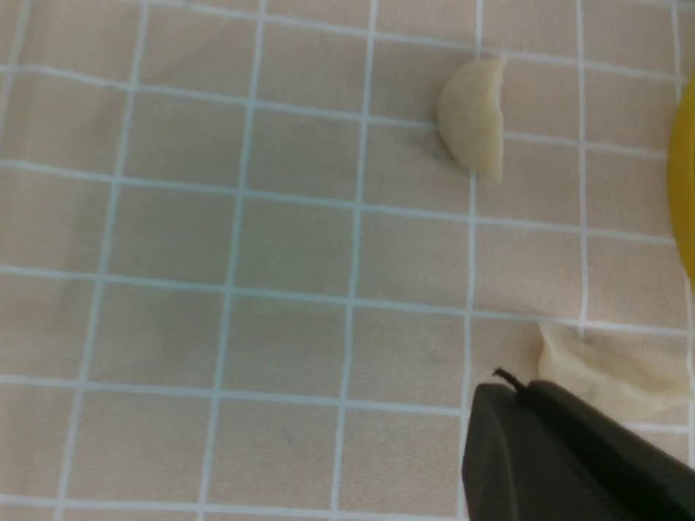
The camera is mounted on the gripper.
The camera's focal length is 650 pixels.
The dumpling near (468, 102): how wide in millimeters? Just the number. 29
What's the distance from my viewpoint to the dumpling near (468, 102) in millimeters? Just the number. 280
